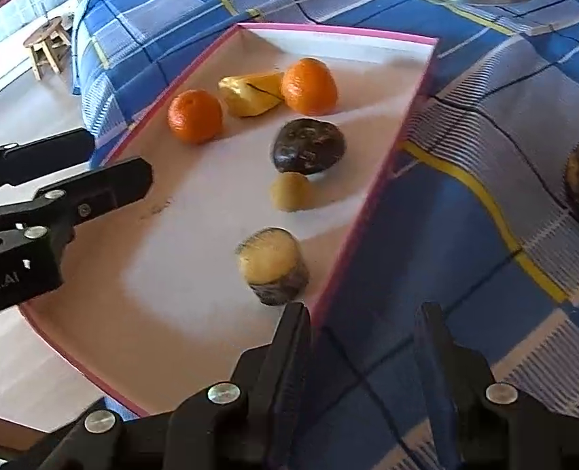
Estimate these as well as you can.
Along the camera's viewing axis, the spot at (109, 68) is 43.3 centimeters out.
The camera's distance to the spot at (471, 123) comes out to 23.4 centimeters.
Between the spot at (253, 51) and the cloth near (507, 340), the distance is 31.5 centimeters.
